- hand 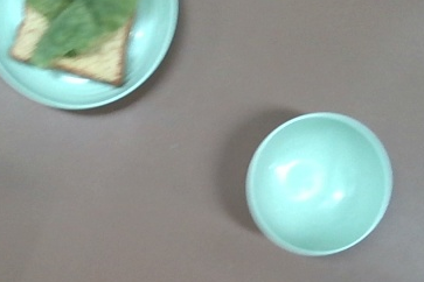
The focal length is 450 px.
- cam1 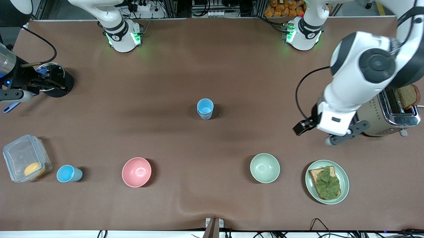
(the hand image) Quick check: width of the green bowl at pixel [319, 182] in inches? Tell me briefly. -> Maybe 5.5 in.
